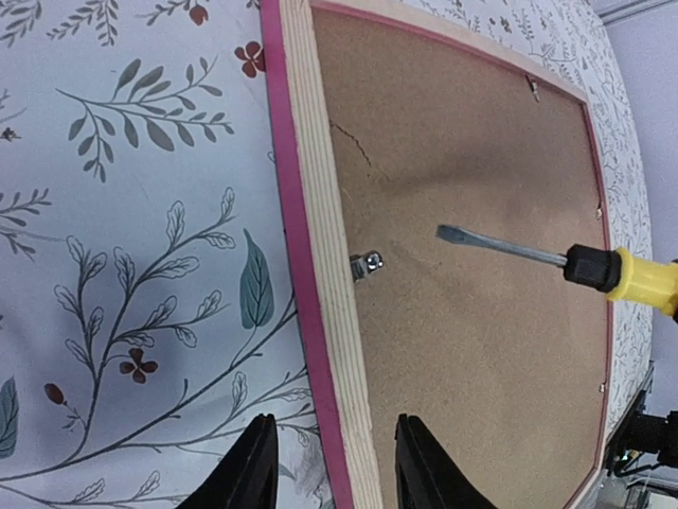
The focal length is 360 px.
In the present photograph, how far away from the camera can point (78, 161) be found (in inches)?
3.83

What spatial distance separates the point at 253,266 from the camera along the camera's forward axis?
0.128m

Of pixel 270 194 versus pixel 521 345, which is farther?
pixel 521 345

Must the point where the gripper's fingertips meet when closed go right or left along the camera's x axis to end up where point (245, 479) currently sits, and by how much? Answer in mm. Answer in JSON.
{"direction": "left", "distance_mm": 19}

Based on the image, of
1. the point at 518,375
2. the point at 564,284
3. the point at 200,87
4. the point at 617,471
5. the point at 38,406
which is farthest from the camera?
the point at 617,471

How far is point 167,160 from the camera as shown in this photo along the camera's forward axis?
0.373ft

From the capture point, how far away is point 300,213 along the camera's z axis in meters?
0.122

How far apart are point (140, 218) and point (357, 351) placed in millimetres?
89

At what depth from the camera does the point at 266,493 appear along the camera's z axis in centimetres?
8.1

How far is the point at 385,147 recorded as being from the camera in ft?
0.477

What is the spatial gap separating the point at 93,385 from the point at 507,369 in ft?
0.667

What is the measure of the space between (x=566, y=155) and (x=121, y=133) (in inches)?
11.71

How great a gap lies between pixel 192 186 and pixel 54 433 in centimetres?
10.2

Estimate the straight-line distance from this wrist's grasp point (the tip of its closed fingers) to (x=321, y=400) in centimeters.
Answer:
4.0

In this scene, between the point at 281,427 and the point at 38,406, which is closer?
the point at 38,406

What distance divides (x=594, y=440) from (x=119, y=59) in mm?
496

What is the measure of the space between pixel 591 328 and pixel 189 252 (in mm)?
323

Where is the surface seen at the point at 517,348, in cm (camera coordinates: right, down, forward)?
(10.8, 5.9, 19.1)

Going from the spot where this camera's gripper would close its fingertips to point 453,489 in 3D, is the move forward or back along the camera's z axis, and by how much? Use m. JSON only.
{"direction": "back", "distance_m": 0.037}

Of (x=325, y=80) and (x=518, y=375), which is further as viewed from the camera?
(x=518, y=375)

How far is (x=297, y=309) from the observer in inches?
5.34

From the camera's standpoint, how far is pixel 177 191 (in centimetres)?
11.5

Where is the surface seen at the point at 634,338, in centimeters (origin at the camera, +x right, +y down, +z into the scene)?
(45.0, 13.5, 40.5)

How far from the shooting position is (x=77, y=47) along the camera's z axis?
0.310 feet

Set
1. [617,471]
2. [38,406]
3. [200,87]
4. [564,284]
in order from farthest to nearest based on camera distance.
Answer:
1. [617,471]
2. [564,284]
3. [200,87]
4. [38,406]

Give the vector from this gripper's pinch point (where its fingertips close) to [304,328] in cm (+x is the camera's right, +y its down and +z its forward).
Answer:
(-1.2, -2.2, 3.9)

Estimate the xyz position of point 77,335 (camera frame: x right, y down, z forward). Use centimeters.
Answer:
(-8.4, 2.8, 9.5)
